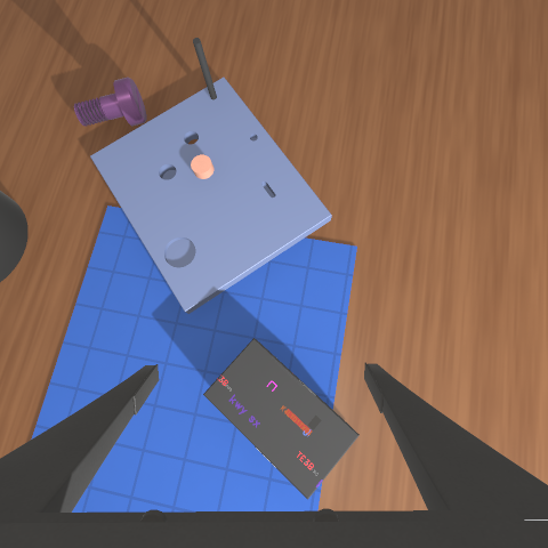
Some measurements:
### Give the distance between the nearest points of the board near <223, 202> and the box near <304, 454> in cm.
5.0

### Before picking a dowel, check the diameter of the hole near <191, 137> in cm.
1.3

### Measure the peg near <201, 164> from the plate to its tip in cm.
0.9

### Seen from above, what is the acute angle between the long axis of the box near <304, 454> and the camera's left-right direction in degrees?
42

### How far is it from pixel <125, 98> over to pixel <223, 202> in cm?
12.1

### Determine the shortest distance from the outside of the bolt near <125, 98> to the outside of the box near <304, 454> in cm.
21.9

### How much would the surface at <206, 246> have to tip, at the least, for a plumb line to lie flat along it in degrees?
90

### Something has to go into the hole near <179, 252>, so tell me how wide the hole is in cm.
2.5

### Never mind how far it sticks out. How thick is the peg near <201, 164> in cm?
1.7

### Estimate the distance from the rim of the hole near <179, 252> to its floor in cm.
0.5

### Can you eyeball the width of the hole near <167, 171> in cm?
1.5

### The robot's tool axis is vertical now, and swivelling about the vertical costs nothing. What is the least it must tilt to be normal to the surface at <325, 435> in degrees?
0

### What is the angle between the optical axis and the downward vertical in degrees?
15

